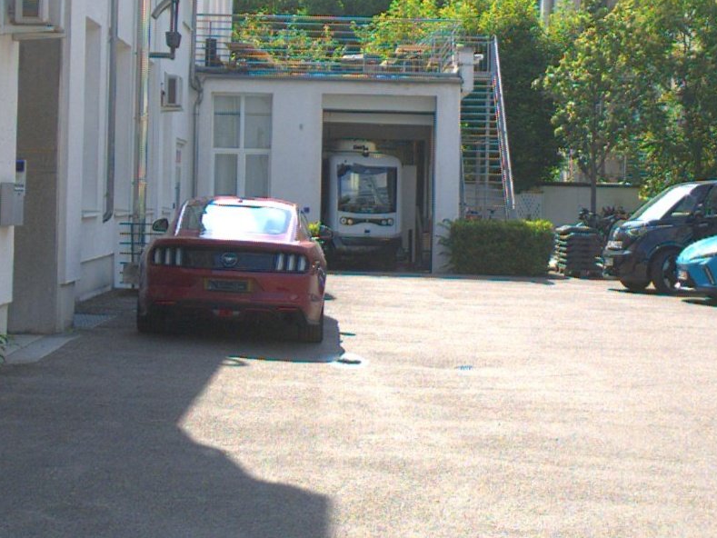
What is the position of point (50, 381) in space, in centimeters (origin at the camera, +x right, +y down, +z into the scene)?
(-230, 79, 1106)

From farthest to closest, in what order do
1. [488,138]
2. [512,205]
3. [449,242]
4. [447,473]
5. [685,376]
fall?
1. [488,138]
2. [512,205]
3. [449,242]
4. [685,376]
5. [447,473]

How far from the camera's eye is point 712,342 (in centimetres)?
1602

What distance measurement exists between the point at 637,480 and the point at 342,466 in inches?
62.6

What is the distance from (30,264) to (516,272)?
16.4 meters

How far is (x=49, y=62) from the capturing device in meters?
14.2

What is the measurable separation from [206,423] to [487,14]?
35.1m

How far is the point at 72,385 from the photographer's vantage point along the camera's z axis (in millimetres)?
10932

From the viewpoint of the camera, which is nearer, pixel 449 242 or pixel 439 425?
pixel 439 425

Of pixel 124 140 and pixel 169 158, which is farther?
pixel 169 158

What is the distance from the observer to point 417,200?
35.8 metres

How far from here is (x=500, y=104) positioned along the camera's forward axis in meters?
38.0

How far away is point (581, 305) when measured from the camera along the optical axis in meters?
20.9

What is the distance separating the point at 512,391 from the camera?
38.5 feet

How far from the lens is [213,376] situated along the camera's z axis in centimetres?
1183

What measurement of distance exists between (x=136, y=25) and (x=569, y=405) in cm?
1358

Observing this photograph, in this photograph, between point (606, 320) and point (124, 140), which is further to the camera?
point (124, 140)

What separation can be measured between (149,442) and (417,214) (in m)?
27.6

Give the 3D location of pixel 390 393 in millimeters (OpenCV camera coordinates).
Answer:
(249, 912, 11421)

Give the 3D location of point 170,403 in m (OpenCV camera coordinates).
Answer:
(-1.30, 0.88, 10.23)

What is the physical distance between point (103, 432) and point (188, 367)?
3.46 metres

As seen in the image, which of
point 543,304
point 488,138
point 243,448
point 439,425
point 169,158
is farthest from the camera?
point 488,138

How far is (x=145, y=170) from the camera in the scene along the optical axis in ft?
73.0
